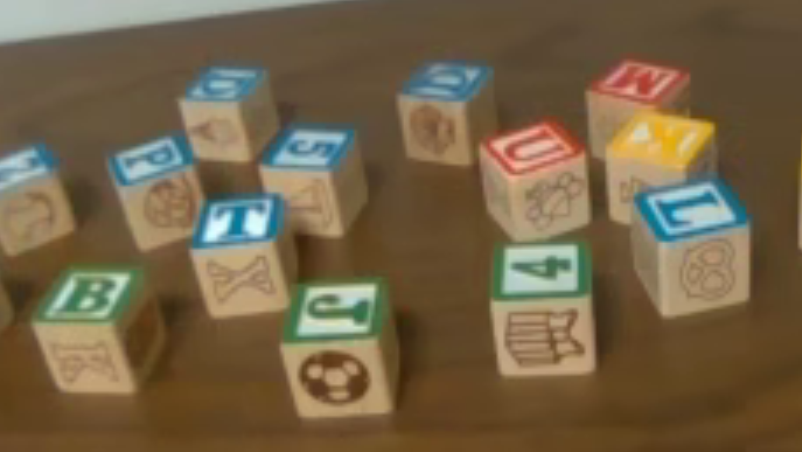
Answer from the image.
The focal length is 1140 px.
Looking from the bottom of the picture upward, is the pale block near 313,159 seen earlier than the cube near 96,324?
No.
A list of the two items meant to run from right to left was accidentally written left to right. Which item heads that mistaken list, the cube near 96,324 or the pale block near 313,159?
The cube.
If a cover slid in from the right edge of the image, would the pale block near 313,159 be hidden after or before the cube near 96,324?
Before.
